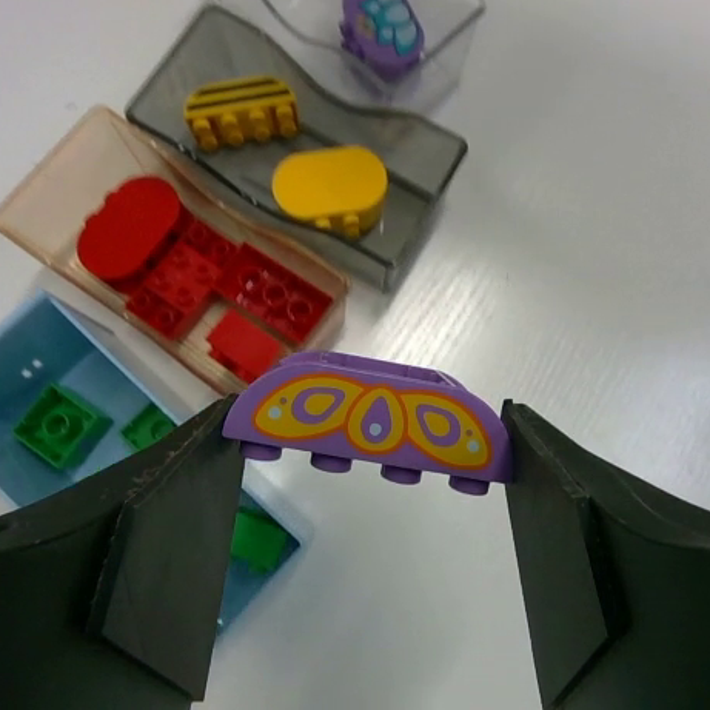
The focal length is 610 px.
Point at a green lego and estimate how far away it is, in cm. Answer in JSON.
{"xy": [62, 425], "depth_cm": 31.4}
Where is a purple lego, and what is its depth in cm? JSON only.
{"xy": [342, 408], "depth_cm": 12.6}
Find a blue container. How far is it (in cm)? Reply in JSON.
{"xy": [48, 344], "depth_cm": 29.6}
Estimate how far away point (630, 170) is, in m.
0.383
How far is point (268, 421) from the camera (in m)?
0.126
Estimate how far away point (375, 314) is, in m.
0.353
